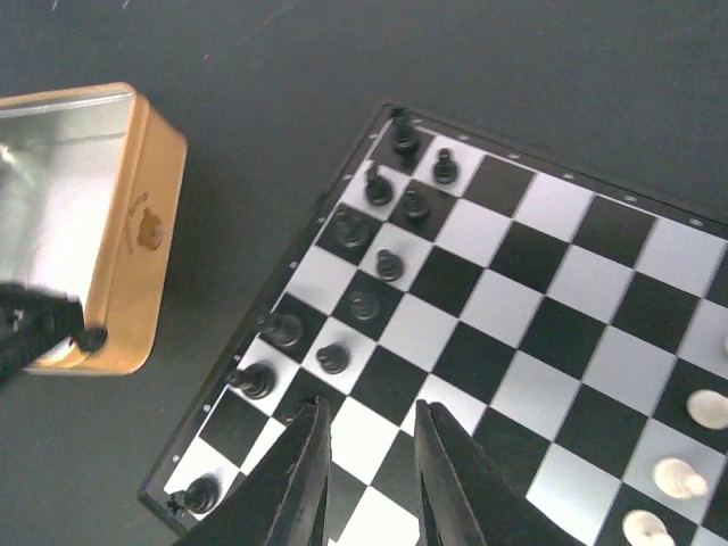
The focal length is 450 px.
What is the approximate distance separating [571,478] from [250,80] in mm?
329

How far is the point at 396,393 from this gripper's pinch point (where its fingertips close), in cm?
13.6

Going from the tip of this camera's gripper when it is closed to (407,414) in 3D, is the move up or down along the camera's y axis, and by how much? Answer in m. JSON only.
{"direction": "down", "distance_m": 0.037}

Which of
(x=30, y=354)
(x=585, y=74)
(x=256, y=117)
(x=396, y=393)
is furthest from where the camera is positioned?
(x=256, y=117)

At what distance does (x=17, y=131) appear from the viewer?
337 millimetres

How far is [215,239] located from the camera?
300 millimetres

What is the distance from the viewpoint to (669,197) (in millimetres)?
228

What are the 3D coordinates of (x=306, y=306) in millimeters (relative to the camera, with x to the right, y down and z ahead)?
(-30, 18, 253)

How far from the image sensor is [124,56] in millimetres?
379

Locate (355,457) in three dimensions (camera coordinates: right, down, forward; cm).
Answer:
(-0.2, 9.2, 22.3)

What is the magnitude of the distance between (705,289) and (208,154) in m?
0.313

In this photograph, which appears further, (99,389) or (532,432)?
(99,389)

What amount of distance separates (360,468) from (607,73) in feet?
0.898

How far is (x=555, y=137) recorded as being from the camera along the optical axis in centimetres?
26.7

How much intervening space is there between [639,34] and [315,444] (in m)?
0.324

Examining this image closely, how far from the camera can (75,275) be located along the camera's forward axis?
317mm

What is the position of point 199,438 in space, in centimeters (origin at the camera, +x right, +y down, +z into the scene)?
(-8.8, 9.1, 24.5)

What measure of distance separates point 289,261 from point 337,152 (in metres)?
0.085

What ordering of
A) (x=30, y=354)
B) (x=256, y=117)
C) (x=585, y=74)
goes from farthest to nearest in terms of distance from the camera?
(x=256, y=117)
(x=585, y=74)
(x=30, y=354)

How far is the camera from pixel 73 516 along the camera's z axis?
0.264 m

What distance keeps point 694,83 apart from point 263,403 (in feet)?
1.013

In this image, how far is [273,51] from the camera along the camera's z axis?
34.1cm

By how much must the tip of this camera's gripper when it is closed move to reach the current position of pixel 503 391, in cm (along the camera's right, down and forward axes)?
(6.7, 2.4, 12.1)

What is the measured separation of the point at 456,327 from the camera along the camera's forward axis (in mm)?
231

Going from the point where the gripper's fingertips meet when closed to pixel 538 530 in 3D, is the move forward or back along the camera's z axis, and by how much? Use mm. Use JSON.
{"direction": "back", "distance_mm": 45}

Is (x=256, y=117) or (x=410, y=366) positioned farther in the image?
(x=256, y=117)

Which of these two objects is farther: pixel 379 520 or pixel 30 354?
pixel 379 520
